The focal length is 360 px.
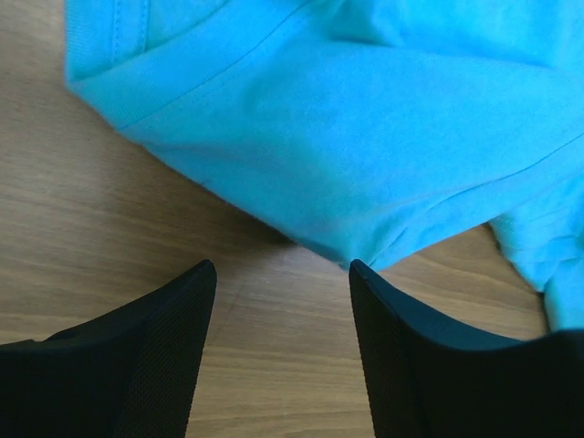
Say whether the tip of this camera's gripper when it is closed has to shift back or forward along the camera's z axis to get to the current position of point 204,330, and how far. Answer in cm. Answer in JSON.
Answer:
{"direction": "back", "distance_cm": 1.9}

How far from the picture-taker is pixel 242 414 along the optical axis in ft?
0.615

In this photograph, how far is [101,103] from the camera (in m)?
0.112

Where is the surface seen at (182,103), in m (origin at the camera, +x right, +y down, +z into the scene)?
(-0.037, -0.039, 0.117)

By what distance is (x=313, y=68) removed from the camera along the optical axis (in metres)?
0.116

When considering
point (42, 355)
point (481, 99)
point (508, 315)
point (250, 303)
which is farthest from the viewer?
point (508, 315)

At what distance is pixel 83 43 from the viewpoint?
10.9 centimetres

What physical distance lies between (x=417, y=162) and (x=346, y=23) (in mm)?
53

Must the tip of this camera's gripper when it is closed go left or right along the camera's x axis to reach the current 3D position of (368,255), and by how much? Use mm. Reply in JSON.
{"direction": "right", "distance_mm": 37}

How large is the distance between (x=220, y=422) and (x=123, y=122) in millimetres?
155

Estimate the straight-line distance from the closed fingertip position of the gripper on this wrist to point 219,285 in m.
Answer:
0.029

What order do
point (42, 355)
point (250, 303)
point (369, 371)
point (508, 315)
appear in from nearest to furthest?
point (42, 355) < point (369, 371) < point (250, 303) < point (508, 315)

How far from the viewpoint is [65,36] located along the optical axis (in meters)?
0.110

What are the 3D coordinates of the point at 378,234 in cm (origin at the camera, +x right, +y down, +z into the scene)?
(3.4, 0.4, 14.3)

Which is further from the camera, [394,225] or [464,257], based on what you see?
[464,257]

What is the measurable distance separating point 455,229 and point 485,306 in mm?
90

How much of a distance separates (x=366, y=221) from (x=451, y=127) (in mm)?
45

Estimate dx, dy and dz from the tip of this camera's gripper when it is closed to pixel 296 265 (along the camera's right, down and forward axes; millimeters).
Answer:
(7, 1, 16)

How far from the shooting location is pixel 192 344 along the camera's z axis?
115 millimetres

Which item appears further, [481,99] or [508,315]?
[508,315]

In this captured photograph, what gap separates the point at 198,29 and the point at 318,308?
0.131 m

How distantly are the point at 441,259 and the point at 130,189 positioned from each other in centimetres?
15.6

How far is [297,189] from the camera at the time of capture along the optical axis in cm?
12.6

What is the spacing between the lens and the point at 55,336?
7.3cm

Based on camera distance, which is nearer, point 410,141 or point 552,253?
point 410,141

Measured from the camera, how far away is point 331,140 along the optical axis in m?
0.119

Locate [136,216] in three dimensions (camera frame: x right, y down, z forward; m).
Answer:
(-0.060, -0.003, 0.136)
